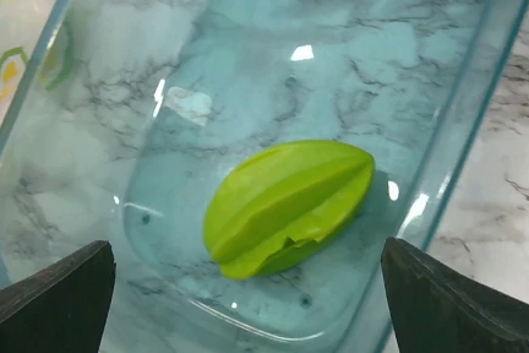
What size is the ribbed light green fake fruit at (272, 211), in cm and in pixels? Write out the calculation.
Real size ≈ 9.4 cm
Edges: (210, 253), (363, 151)
Size in pixels = √((363 - 210)² + (253 - 151)²) = 184 px
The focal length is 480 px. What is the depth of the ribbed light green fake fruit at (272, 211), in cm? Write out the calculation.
Distance from the camera = focal length × real size / size in pixels = 480 × 9.4 / 184 = 24.5 cm
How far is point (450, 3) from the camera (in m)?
0.27
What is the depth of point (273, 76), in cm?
31.3
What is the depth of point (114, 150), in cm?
35.7
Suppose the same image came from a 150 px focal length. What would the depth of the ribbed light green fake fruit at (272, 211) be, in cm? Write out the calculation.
Distance from the camera = focal length × real size / size in pixels = 150 × 9.4 / 184 = 7.7 cm
